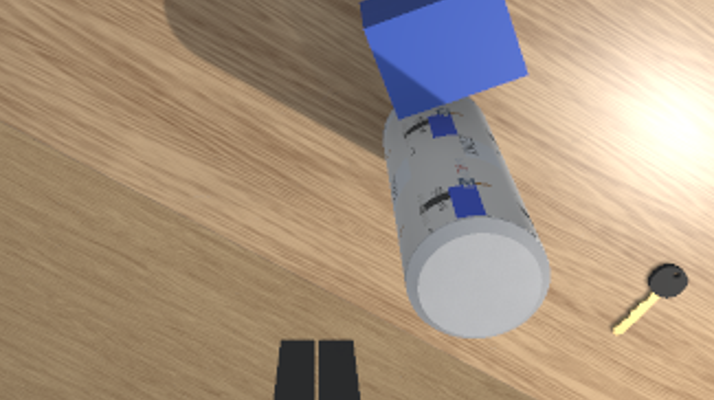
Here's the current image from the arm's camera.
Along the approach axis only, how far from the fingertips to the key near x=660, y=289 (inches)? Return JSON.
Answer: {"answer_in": 9.9}
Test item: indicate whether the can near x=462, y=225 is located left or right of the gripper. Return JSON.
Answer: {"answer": "right"}
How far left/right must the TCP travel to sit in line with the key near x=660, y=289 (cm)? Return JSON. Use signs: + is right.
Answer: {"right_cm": 18.9}
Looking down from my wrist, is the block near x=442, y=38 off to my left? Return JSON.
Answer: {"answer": false}
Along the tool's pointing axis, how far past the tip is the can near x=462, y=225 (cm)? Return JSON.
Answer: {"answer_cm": 12.7}
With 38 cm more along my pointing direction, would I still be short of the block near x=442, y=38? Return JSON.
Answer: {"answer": false}
